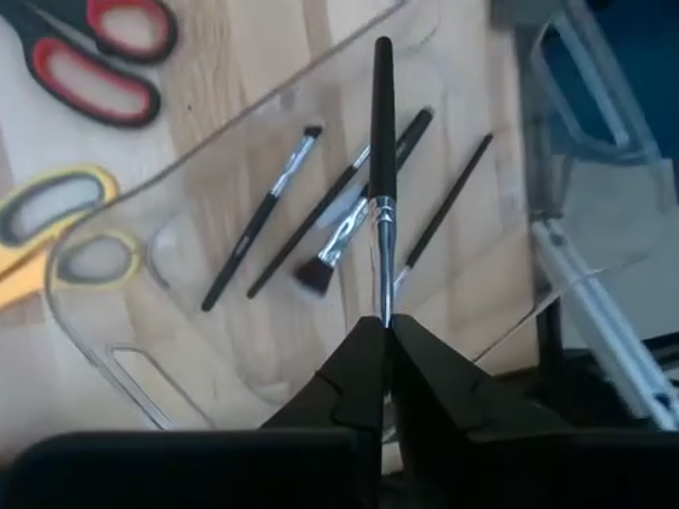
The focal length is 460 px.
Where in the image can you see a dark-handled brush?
(384, 157)

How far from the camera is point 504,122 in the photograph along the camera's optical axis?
312mm

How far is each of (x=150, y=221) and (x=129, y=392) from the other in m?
0.107

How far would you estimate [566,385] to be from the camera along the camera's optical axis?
1.007ft

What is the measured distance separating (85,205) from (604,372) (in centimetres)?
33.0

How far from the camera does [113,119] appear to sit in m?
0.262

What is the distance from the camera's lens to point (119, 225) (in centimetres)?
26.9

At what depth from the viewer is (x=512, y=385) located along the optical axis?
325 millimetres

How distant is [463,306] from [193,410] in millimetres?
194

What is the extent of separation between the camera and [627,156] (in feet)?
0.759

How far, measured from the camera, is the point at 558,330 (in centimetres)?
33.2

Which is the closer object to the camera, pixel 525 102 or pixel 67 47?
pixel 67 47

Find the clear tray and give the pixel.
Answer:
[163, 382]

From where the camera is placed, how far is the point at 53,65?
0.252 metres

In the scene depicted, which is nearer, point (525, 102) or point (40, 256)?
point (40, 256)

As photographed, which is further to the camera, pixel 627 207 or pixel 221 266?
pixel 627 207

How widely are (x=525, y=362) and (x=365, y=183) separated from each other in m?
0.180

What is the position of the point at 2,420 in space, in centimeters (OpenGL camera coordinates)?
(-20.0, -9.9, -27.2)

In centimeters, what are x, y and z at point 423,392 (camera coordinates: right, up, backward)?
(1.4, -2.2, -7.3)
